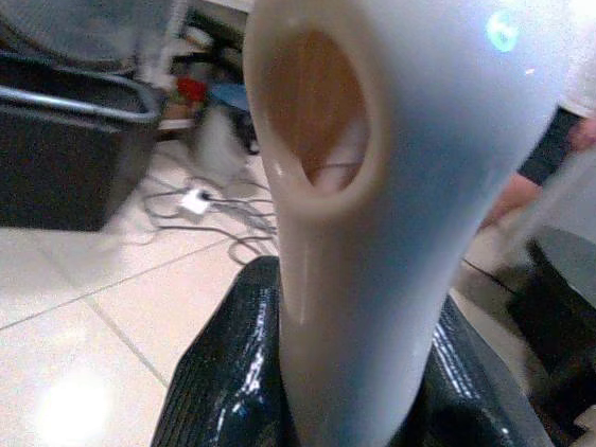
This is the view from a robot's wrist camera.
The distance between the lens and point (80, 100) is 90 centimeters.
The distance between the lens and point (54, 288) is 87 centimeters.
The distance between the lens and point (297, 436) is 6 centimeters.
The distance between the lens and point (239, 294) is 7 centimeters.
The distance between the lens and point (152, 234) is 112 centimeters.
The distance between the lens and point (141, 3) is 87 centimeters.
